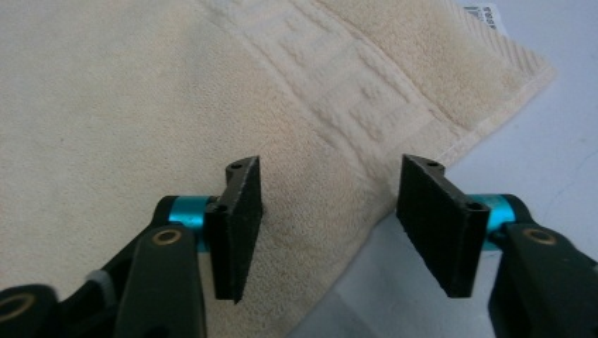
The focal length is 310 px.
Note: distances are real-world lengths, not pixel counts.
- How far is pixel (x=497, y=48) away from pixel (x=457, y=26)?
- I get 0.8 inches.
- What's the depth of pixel (x=457, y=26) in this frame?
- Approximately 5.5 inches.
- Compare the depth of pixel (x=509, y=247) and pixel (x=501, y=133); which is closer to the camera?
- Pixel (x=509, y=247) sits closer.
- Work out how far pixel (x=418, y=130) is from the camera's viewpoint.
- Roughly 4.6 inches from the viewpoint.
- Let me know the depth of pixel (x=483, y=35).
- About 5.3 inches from the camera.
- What's the distance from my viewpoint to pixel (x=497, y=48)?
- Depth: 5.2 inches.
- Estimate the camera's range to pixel (x=275, y=138).
- Somewhere near 4.7 inches.
- What's the as-the-crow-flies distance from pixel (x=418, y=130) to pixel (x=275, y=138)?
- Close to 2.2 inches.
